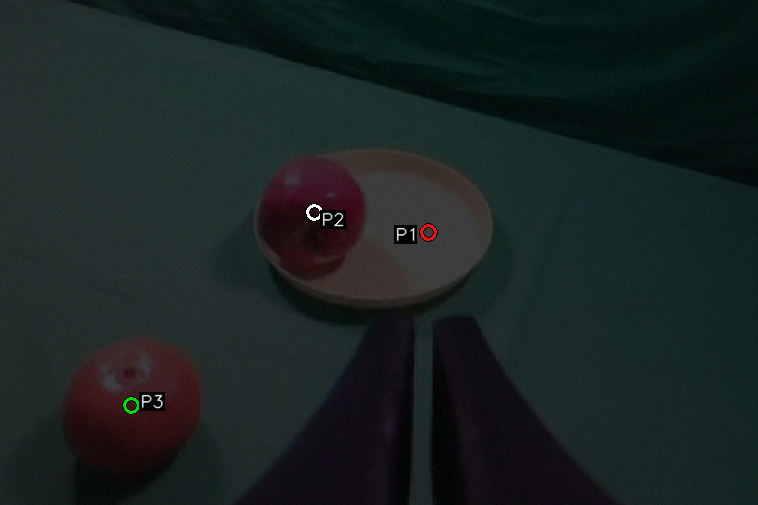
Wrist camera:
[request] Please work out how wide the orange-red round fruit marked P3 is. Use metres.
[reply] 0.059 m or so.
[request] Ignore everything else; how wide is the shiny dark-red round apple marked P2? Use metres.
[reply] Something like 0.060 m.
